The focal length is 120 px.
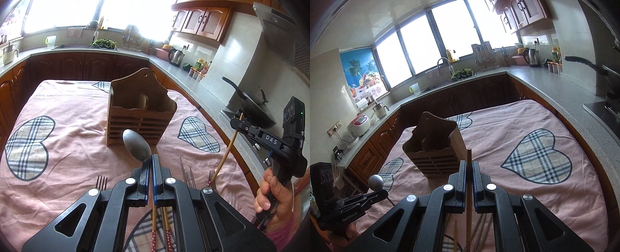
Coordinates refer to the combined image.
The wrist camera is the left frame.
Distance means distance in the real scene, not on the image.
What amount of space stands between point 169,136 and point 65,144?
0.998 feet

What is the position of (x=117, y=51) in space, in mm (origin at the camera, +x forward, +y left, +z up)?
(1093, 347, 837)

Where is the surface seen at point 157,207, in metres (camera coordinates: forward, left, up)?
(0.204, -0.018, -0.164)

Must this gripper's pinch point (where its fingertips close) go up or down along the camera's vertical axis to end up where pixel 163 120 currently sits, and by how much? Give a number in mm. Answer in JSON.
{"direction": "up", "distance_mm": 51}

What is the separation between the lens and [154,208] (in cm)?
19.7

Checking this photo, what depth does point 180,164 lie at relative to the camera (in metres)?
0.31

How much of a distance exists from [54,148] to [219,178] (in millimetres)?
456

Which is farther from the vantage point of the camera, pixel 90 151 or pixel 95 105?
pixel 95 105

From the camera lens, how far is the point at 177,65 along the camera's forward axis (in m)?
1.36

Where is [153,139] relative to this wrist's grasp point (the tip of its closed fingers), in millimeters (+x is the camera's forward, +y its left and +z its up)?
(185, -11, 2)

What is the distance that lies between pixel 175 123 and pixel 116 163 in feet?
0.92

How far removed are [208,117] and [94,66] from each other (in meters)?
1.18

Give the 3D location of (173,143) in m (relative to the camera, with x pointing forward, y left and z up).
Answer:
(0.363, -0.074, -0.052)

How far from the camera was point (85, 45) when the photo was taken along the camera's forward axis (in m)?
1.14

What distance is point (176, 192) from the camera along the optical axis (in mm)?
62

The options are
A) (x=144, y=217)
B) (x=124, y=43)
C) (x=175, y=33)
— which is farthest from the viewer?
(x=175, y=33)

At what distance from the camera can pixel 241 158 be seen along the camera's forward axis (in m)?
0.40

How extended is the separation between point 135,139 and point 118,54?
1267mm

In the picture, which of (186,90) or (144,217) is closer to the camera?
(144,217)

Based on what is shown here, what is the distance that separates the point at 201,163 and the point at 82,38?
1.86 m

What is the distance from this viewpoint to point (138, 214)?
7.21 inches

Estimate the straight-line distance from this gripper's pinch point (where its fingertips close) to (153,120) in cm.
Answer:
14.6

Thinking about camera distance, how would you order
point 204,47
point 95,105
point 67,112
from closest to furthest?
point 67,112 → point 95,105 → point 204,47

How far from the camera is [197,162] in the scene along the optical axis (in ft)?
1.10

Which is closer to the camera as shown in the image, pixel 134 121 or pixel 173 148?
pixel 134 121

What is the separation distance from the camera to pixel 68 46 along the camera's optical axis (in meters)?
0.99

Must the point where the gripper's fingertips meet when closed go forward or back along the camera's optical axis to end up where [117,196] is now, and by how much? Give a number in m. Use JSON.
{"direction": "back", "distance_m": 0.071}
